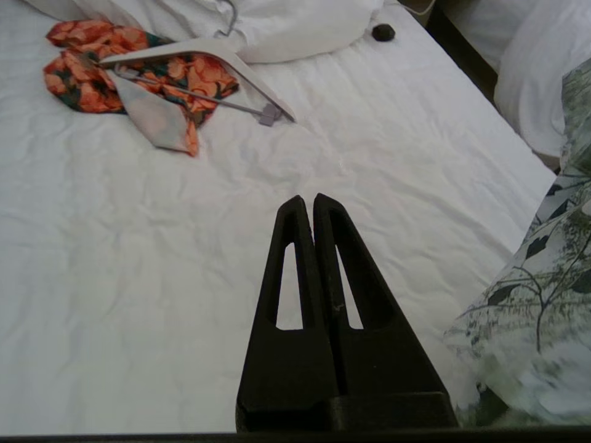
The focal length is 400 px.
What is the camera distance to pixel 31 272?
0.564m

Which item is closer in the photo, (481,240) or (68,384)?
(68,384)

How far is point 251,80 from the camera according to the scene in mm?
869

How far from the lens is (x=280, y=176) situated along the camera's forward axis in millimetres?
756

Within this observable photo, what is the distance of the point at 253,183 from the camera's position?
0.738m

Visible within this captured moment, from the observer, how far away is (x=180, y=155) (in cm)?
75.4

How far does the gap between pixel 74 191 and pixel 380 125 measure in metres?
0.627

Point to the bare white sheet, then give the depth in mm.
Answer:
(126,246), 615 mm

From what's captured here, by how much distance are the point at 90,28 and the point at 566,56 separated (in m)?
1.300

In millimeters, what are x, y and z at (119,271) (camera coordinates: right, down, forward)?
(-269, 77, 586)

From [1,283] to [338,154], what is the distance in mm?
620

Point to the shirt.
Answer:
(588, 258)

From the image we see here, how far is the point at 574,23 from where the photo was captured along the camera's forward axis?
47.12 inches

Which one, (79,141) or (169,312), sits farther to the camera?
(79,141)

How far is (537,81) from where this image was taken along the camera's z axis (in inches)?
49.16

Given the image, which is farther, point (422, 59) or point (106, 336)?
point (422, 59)

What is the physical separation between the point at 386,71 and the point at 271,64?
0.948 feet

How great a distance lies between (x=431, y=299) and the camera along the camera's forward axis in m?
0.616

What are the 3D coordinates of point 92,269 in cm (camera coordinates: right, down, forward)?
(-31.0, 7.3, 58.1)
